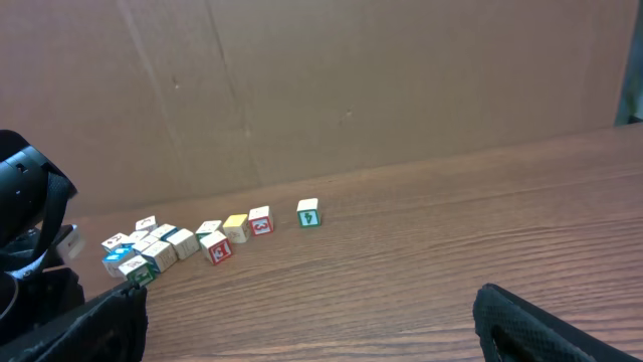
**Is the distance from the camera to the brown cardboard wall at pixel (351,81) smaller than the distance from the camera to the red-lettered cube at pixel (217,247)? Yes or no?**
No.

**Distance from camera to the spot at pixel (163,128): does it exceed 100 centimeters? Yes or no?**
No.

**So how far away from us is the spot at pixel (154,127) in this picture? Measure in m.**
0.609 meters.

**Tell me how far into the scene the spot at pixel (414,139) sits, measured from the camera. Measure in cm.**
60.6 centimeters.

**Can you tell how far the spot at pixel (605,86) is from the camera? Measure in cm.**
55.6 centimeters.

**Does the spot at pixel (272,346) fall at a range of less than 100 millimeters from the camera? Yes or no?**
No.

